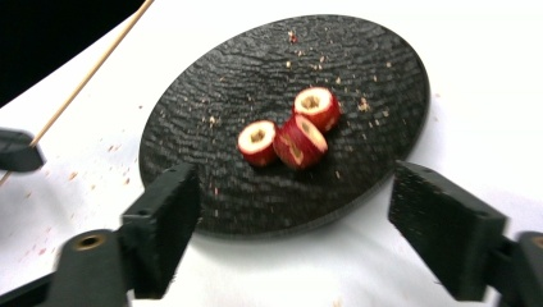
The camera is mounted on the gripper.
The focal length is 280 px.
Who's farther from the camera here, the surface at (214,106) or the surface at (350,283)? Return JSON. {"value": "surface at (214,106)"}
From where the camera stands, is the surface at (460,50) or the surface at (309,138) closer? Return JSON. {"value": "surface at (309,138)"}
which is deeper the surface at (410,172) or the surface at (529,60)
Return JSON. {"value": "surface at (529,60)"}
Does the gap between the lens and the surface at (413,232) exceed 6 centimeters? Return JSON. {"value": true}
The surface at (309,138) from the surface at (413,232), distance (cm)? Return JSON. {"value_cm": 7.8}
Taking depth into account, what's the distance between the surface at (410,172) and the surface at (529,60) (cm)? Return JSON. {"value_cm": 16.8}
